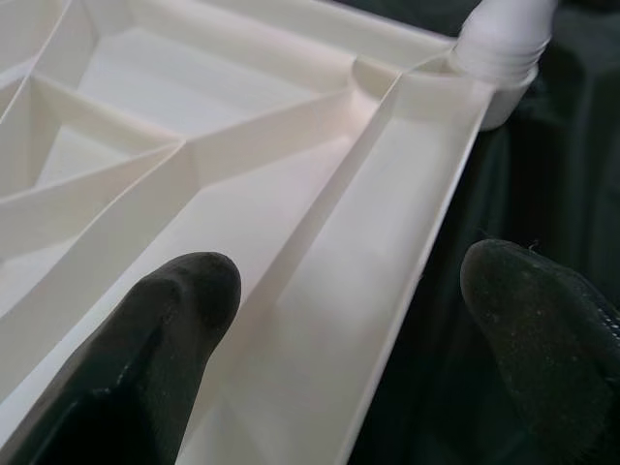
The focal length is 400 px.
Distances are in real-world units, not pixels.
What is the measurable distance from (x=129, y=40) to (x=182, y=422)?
0.839ft

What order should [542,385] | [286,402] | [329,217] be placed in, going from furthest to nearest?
[329,217], [286,402], [542,385]

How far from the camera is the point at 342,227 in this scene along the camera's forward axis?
0.587ft

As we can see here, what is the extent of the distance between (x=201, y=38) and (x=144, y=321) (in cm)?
23.2

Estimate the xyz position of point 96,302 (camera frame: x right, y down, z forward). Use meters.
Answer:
(-0.080, 0.026, 0.145)

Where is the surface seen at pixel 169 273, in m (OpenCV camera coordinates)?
(-0.029, 0.008, 0.078)

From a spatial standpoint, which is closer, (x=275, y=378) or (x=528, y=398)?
(x=528, y=398)

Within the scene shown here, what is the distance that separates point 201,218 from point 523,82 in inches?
7.42

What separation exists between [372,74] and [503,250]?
159 mm

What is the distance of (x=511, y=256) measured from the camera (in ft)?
0.276

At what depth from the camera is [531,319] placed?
7.5 cm

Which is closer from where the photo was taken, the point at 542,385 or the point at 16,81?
the point at 542,385

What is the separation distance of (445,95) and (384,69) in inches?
1.43

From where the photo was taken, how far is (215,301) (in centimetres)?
8.8

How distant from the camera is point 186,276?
8.1 cm

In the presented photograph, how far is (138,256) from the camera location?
0.158m

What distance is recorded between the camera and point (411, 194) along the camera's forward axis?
191mm

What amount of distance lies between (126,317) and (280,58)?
20.8 cm

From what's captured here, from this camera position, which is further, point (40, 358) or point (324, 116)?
point (324, 116)

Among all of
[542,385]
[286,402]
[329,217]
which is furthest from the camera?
[329,217]

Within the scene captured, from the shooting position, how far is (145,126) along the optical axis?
0.179 meters

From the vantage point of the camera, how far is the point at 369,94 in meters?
0.219

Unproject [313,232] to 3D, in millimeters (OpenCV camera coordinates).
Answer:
(0, 0, 171)
